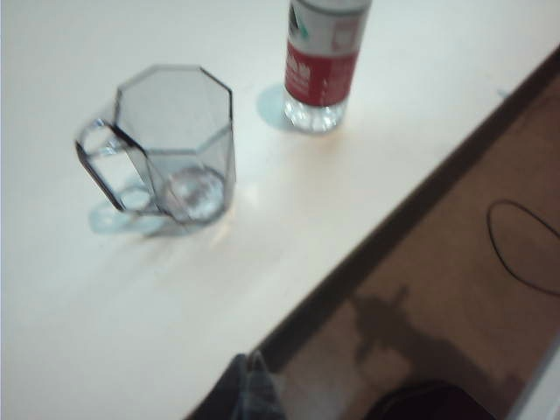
how to center the jaws on the bottle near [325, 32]? left or right, up or down, how much
[cm]

right: 3.6, up: 5.1

How far forward of the tool tip is the bottle, along the tool axis in cm? Leave out the unit.

27.2

